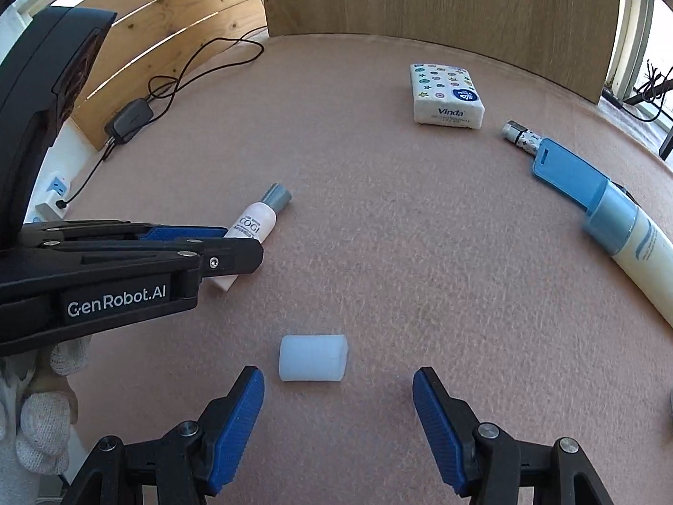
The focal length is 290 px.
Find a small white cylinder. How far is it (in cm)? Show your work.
Pixel: (307, 357)
Edges: (279, 357), (346, 357)
Size in pixels = 346 - 279 = 67 px
True size ≈ 3.1 cm
Depth = focal length * true size / size in pixels = 290 * 3.1 / 67 = 13.4 cm
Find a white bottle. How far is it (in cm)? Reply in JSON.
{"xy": [258, 220], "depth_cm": 16.0}
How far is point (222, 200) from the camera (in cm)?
19.5
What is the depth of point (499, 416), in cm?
11.3
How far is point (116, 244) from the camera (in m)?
0.074
